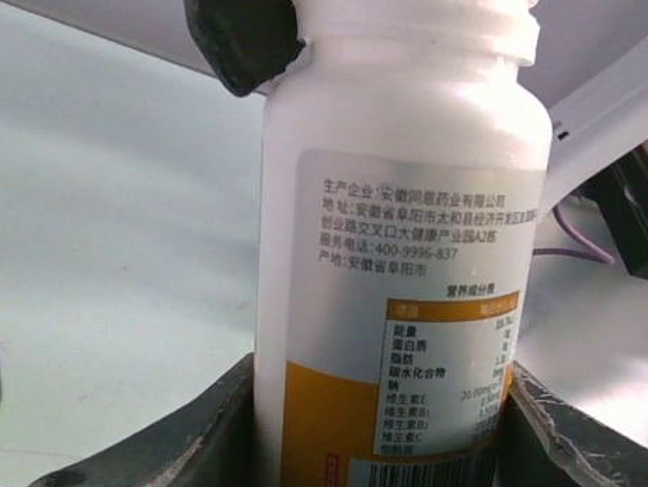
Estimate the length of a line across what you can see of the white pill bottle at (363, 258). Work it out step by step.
Actual size ~ 4.6 cm
Opposite edges: (262, 255), (529, 265)
Size in pixels = sqrt((529 - 262)**2 + (265 - 255)**2) = 267 px
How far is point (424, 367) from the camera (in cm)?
9.8
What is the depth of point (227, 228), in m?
0.531
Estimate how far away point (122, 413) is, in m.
0.401
